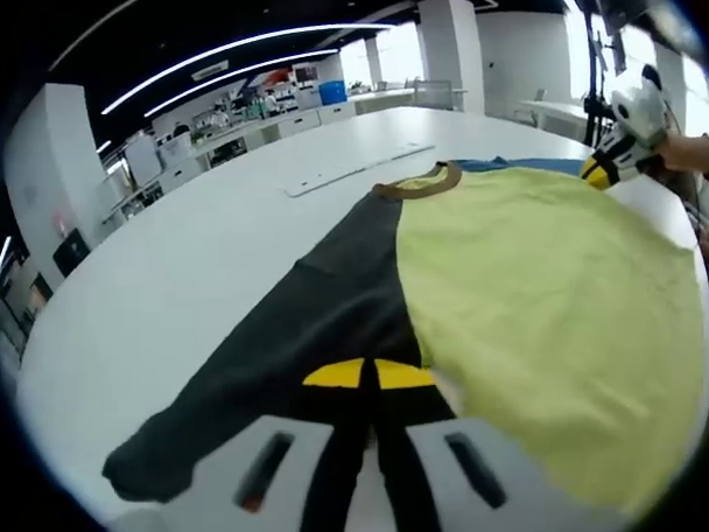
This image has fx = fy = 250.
Report the depth value at the white table at x=205, y=240. In inches, please. -> 12.1
In the actual world, the white table at x=205, y=240 is how far from point x=330, y=236 in inches? -> 8.0
Hey, which is nearer the camera, the blue sleeve at x=502, y=163 or point x=348, y=116? -> blue sleeve at x=502, y=163
please estimate depth for point x=330, y=236
In inches, please. -> 9.5
Work out how far the blue sleeve at x=502, y=163 is from point x=219, y=144. In inches, please. -> 88.8
Report the depth value at point x=507, y=92. In inches, please. -> 113.6
